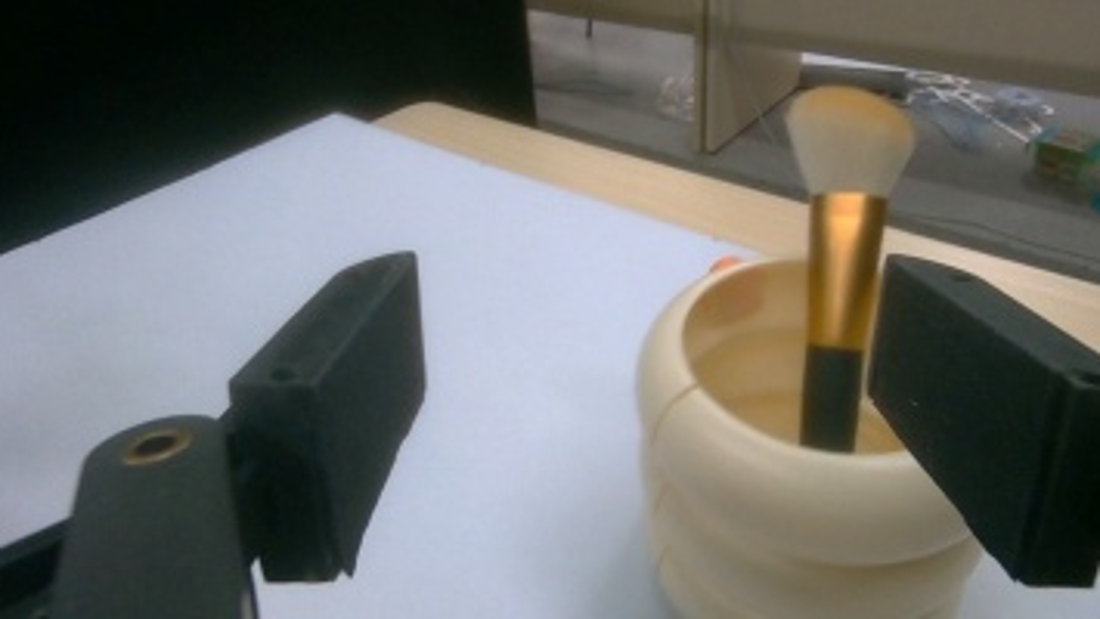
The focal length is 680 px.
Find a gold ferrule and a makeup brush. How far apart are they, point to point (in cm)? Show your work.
Gold ferrule: at (847, 215), depth ~ 19.3 cm
Makeup brush: at (853, 131), depth ~ 19.0 cm
Gap across the image ~ 2.3 cm
Depth gap = 19.3 - 19.0 = 0.3 cm
Distance = sqrt(gap across the image**2 + depth gap**2) = sqrt(2.3**2 + 0.3**2) = 2.3 cm
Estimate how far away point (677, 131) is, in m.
1.994
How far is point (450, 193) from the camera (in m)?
0.472
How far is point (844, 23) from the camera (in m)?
1.446
